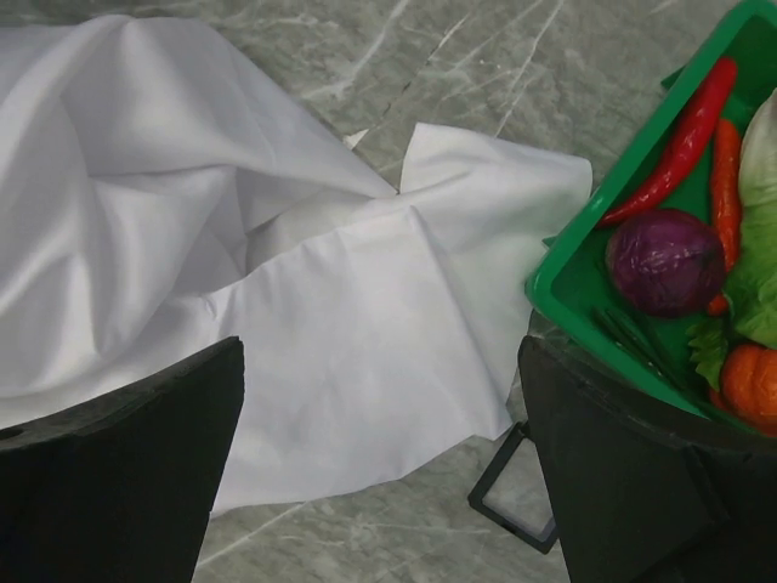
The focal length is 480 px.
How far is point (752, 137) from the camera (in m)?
0.31
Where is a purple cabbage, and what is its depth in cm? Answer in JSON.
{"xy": [664, 261], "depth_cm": 30.0}
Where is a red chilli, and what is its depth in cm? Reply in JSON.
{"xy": [679, 134], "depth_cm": 33.2}
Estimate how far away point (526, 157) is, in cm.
31.8
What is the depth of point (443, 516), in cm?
34.6
